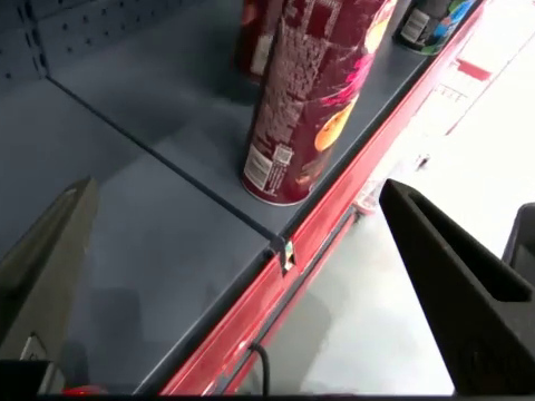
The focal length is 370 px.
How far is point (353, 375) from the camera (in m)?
1.141
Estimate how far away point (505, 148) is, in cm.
162.1
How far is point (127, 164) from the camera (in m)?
0.317
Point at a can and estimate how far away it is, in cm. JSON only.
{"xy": [330, 31], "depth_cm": 19.8}
